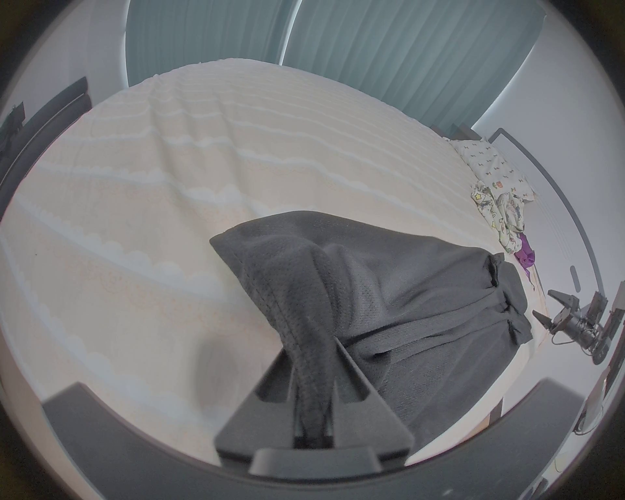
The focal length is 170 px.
the spot at pixel (224, 164) camera distance: 0.146 m
the spot at pixel (239, 368) depth from viewpoint: 0.080 m
distance between the spot at pixel (224, 164) and the spot at pixel (183, 239): 0.089 m
distance camera to the spot at pixel (301, 172): 0.174 m
closer to camera (the spot at pixel (200, 244) vs the spot at pixel (183, 349)): the spot at pixel (183, 349)
lens-to-spot at pixel (183, 239) distance: 0.103 m
the spot at pixel (251, 340) camera range: 0.090 m
